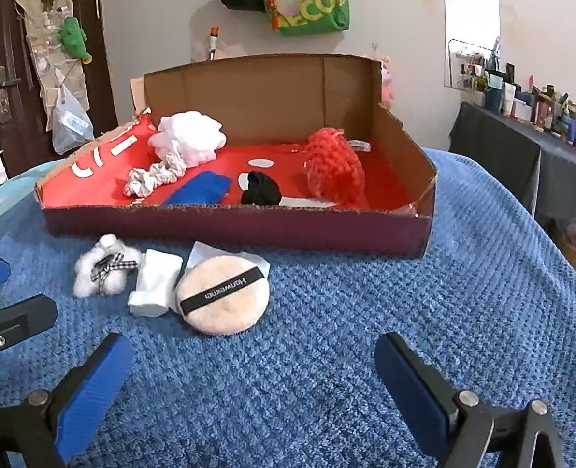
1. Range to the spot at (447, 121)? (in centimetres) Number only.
118.3
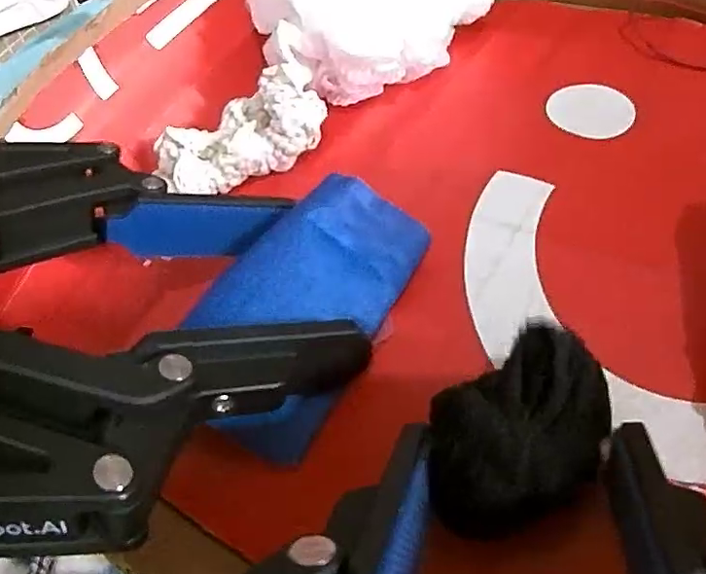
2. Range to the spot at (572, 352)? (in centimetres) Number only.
10.6
